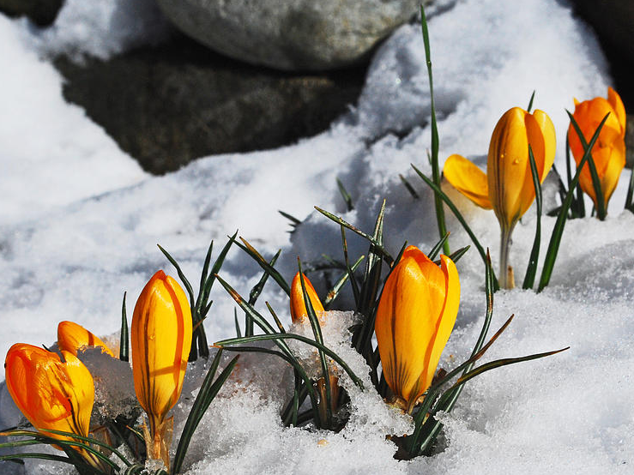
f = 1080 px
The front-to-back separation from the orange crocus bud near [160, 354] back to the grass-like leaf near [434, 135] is 10.9 centimeters.
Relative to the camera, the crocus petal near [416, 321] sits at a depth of 32.4 centimeters.
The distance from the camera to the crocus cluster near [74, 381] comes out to 32.5 centimeters.
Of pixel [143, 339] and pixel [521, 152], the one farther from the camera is pixel [521, 152].
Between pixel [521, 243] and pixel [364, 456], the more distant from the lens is pixel [521, 243].
